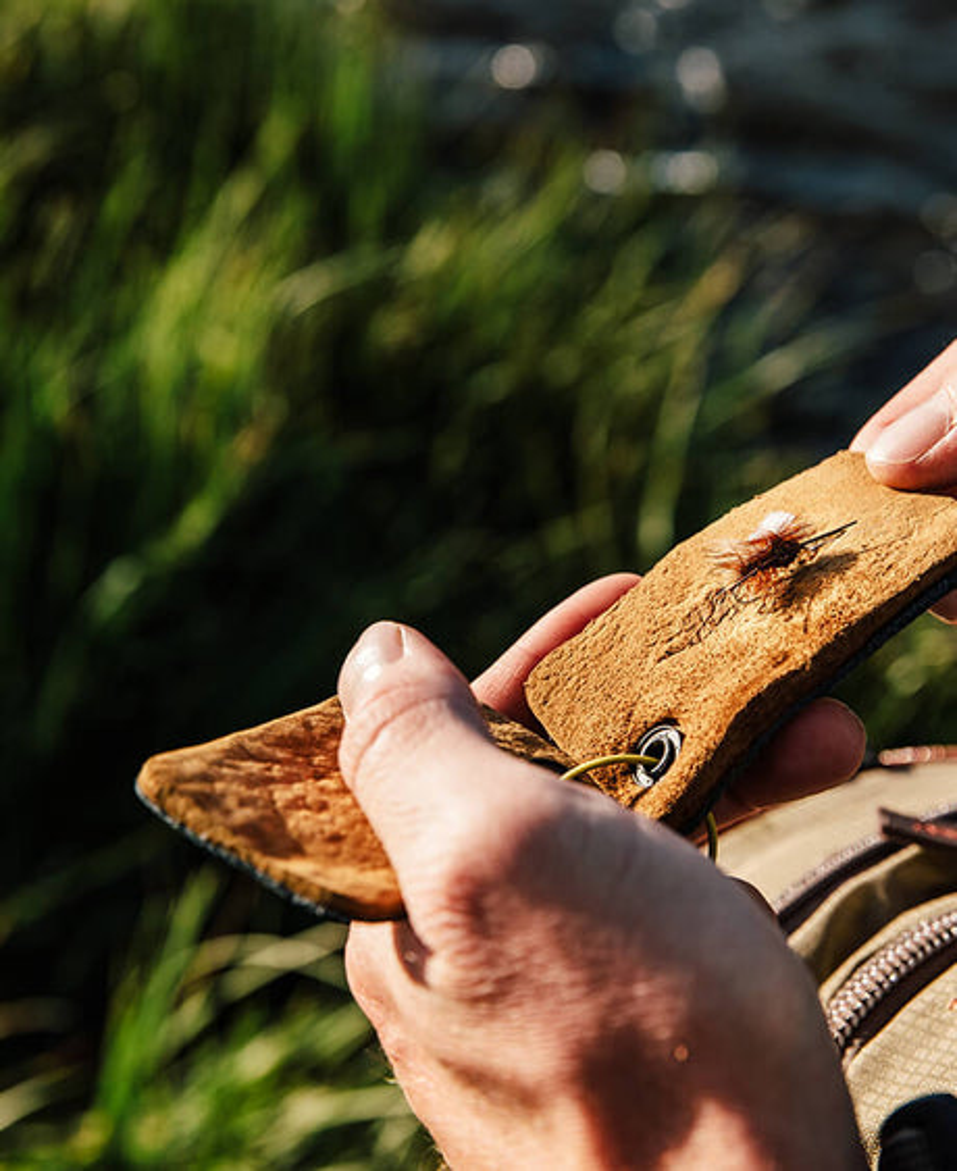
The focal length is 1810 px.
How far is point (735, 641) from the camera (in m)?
0.270
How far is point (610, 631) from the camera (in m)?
0.285
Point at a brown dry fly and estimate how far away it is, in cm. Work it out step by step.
Position in the image: (762, 564)
Opposite edges: (697, 614), (854, 521)
Size in the image = √((854 − 697)² + (614 − 521)²) = 182 px
Real size ≈ 2.8 cm
Depth = focal length × real size / size in the image = 1810 × 2.8 / 182 = 27.8 cm
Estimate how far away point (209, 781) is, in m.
0.229
